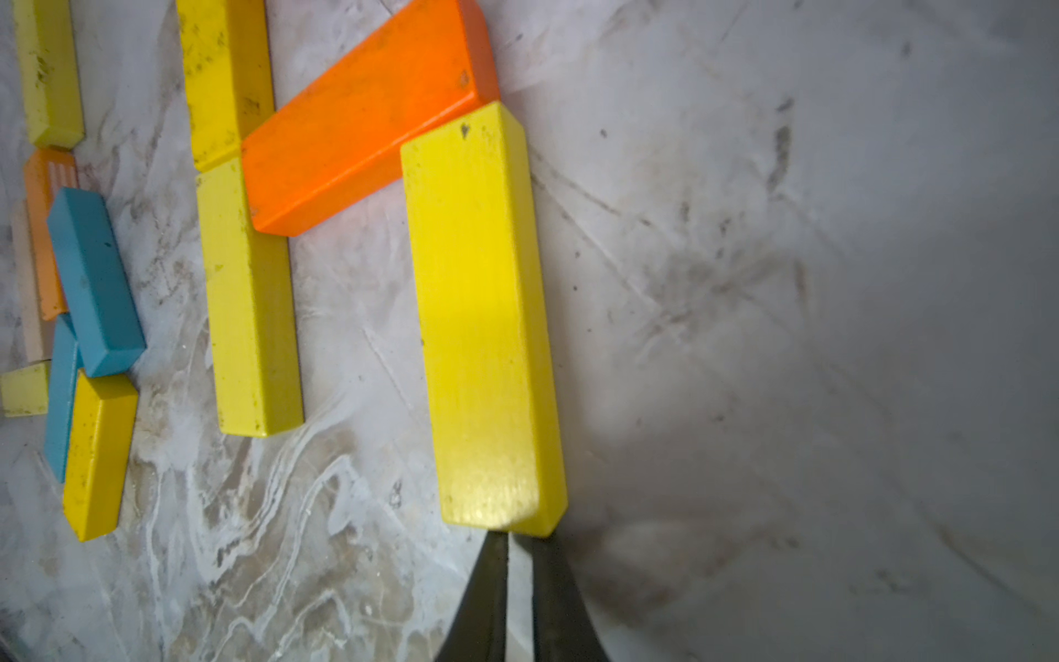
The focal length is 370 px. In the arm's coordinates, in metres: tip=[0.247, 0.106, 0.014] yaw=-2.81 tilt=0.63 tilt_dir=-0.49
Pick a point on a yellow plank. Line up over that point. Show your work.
Yellow plank: pixel (482, 308)
Going straight down, the gripper lands at: (530, 533)
Gap right in the picture ≈ -0.004 m
Gap up in the picture ≈ 0.054 m
Picture right, in the arm's axes = (cos(yaw), sin(yaw)) = (cos(-2.81), sin(-2.81)) = (-0.946, -0.326)
Picture up, in the arm's axes = (-sin(yaw), cos(yaw)) = (0.326, -0.946)
Move = gap right × picture right + gap up × picture up = -0.004 × (-0.946, -0.326) + 0.054 × (0.326, -0.946) = (0.021, -0.050) m
Target = tip + move = (0.247, 0.106) + (0.021, -0.050) = (0.268, 0.056) m
Distance to move = √(0.021² + (-0.050)²) = 0.054 m
Lined up before the move (within 0.02 m)? 0.054 ≥ 0.02, so no
